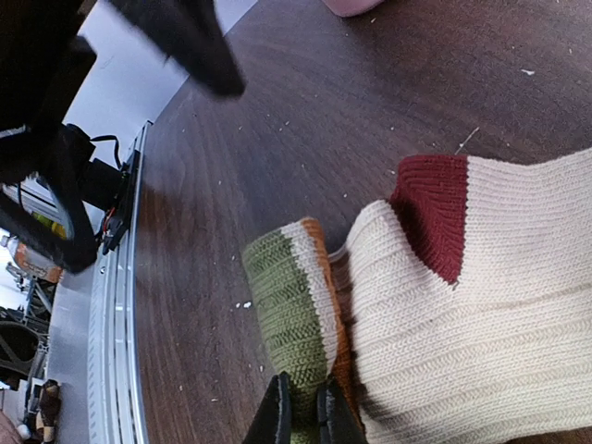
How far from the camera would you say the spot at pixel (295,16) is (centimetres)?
Approximately 27.1 cm.
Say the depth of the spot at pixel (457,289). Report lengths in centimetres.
About 8.0 cm from the camera.
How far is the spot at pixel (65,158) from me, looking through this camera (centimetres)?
The spot at pixel (65,158) sits about 12.0 cm away.
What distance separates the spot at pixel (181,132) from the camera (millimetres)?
334 mm, roughly.
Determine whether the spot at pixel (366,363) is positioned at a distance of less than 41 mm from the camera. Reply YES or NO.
NO.
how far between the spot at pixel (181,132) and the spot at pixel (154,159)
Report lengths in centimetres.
Best guess: 7.0 cm.
